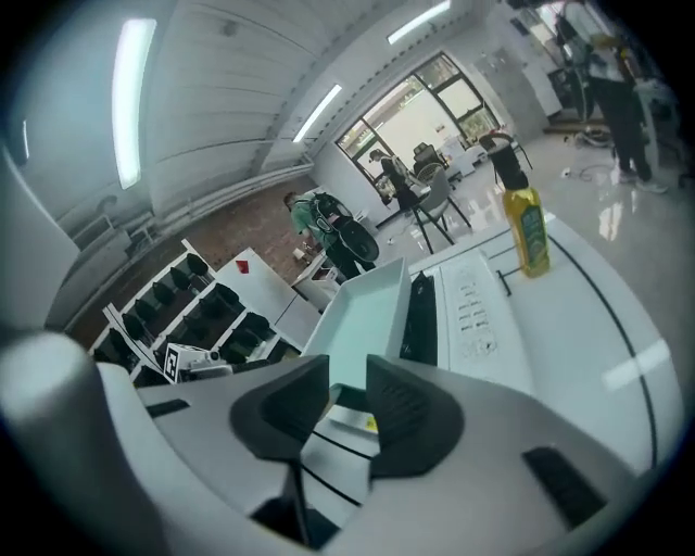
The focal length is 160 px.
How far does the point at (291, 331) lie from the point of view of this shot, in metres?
1.824 metres.
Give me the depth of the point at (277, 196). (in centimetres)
311.1 centimetres.
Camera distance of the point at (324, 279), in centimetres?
240.1 centimetres.
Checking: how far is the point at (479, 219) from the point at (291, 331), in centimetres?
253.3 centimetres.
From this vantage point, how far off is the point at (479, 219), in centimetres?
151.2 centimetres.
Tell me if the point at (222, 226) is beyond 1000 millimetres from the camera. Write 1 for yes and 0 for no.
1
